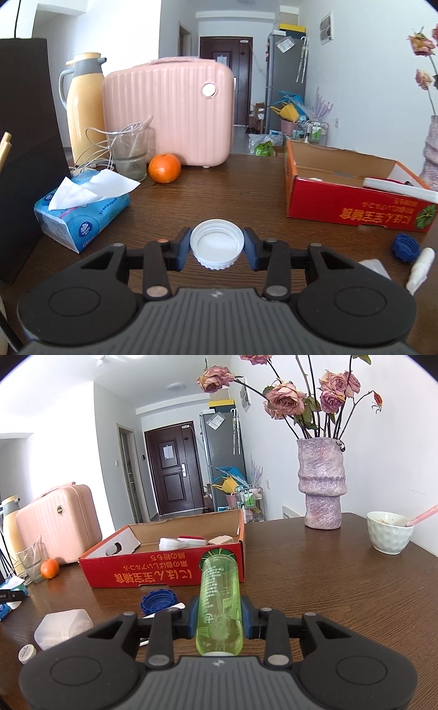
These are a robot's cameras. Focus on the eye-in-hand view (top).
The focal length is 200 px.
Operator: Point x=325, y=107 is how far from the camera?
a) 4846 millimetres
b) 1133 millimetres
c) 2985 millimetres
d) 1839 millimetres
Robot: d) 1839 millimetres
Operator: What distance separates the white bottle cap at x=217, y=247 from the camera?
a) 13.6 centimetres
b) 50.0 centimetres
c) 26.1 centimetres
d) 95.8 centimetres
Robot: a) 13.6 centimetres
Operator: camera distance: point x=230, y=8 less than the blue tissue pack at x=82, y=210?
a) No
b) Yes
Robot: a) No
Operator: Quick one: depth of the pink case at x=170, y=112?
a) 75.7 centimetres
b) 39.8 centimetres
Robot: b) 39.8 centimetres
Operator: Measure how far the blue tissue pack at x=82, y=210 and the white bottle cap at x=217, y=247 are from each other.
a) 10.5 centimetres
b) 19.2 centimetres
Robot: b) 19.2 centimetres
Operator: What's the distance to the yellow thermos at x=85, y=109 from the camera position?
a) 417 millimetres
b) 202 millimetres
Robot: a) 417 millimetres
